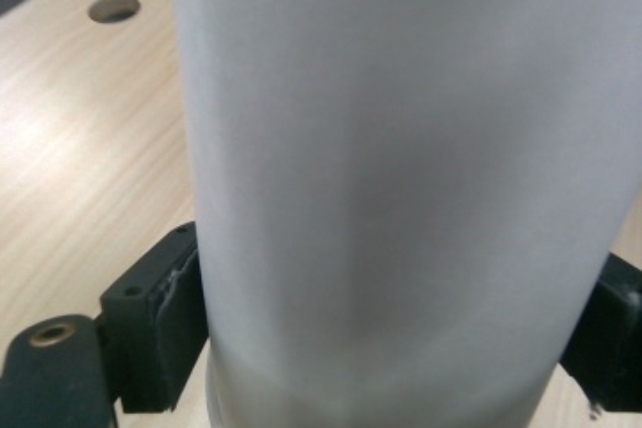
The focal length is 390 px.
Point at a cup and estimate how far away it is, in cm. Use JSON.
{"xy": [416, 195], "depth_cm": 4.6}
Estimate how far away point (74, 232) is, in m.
0.255
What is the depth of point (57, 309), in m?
0.229
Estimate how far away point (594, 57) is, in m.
0.041
